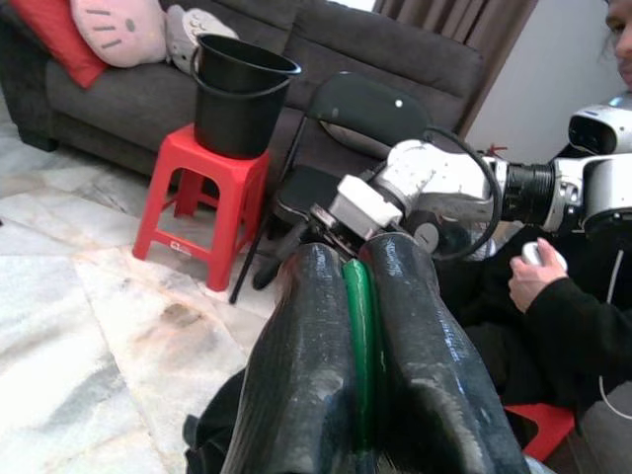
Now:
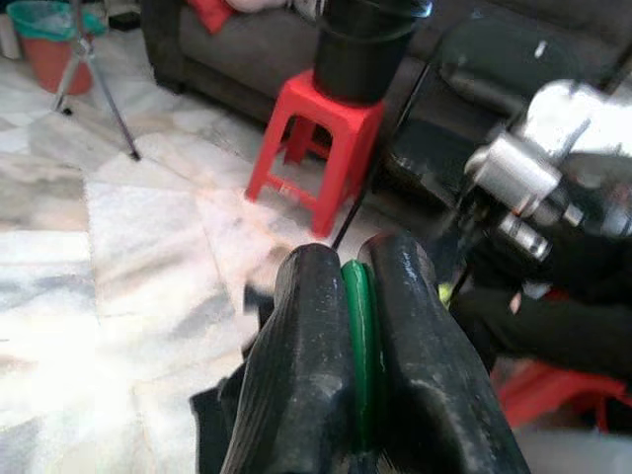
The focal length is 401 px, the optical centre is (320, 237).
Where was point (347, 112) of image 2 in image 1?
[232, 163]
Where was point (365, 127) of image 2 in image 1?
[252, 177]
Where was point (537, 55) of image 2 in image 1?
[397, 107]
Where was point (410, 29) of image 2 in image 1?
[284, 84]
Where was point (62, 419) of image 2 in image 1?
out of view
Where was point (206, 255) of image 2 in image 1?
[90, 324]
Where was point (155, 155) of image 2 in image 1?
[22, 219]
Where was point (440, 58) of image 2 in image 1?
[316, 110]
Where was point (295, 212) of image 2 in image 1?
[189, 267]
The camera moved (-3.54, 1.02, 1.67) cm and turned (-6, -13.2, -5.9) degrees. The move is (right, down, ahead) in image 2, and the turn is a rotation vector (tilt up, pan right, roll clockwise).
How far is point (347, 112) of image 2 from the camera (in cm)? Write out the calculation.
Match in image 1: (232, 163)
Lens distortion: small
With the camera's turn undone = (232, 163) rotated by (6, 13.2, 5.9) degrees = (335, 117)
Disparity in x = 335 - 347 = -12 px
Pixels from centre = 335 - 320 = 15 px
Depth = (focal length * move right - pixels from centre * move ahead) / disparity = (401 * (-3.54) - 15 * 1.67) / (-12) = (-1419.54 - 25.05) / (-12) = -1444.59 / (-12) = 120.4 cm
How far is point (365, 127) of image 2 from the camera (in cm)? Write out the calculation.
Match in image 1: (252, 177)
Lens distortion: small
With the camera's turn undone = (252, 177) rotated by (6, 13.2, 5.9) degrees = (353, 132)
Disparity in x = 353 - 365 = -12 px
Pixels from centre = 353 - 320 = 33 px
Depth = (focal length * move right - pixels from centre * move ahead) / disparity = (401 * (-3.54) - 33 * 1.67) / (-12) = (-1419.54 - 55.11) / (-12) = -1474.65 / (-12) = 122.9 cm
